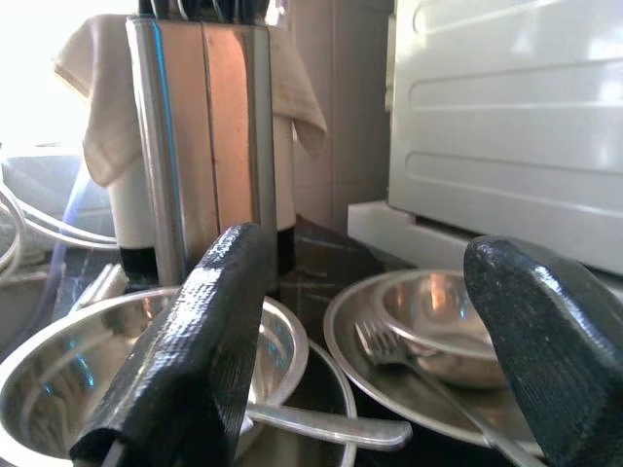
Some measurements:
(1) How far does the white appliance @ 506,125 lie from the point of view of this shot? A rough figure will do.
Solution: About 38 centimetres
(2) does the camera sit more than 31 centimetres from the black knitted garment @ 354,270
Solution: This image doesn't seem to have a black knitted garment in it.
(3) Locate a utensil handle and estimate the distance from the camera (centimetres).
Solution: 336,425, 15 centimetres
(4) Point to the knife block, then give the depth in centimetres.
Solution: 204,125, 32 centimetres
